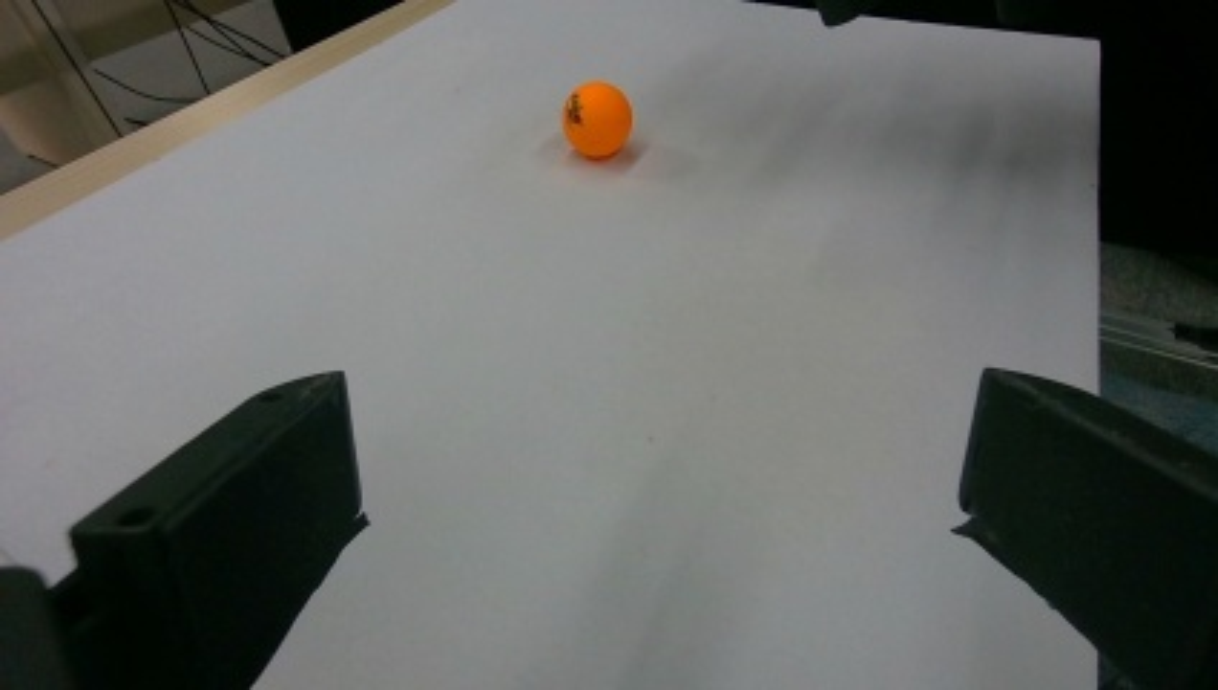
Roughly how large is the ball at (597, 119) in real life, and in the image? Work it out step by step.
Actual size ≈ 4.2 cm
Edge pixels: (597, 81), (597, 159)
Size in the image = 159 - 81 = 78 px
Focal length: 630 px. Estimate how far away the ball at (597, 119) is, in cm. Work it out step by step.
Distance from the camera = focal length · actual size / size in the image = 630 · 4.2 / 78 = 33.9 cm
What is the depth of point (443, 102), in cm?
42.8
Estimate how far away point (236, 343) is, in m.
0.272
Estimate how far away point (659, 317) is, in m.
0.277
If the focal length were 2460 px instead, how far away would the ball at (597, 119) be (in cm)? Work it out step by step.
Distance from the camera = focal length · actual size / size in the image = 2460 · 4.2 / 78 = 132.5 cm
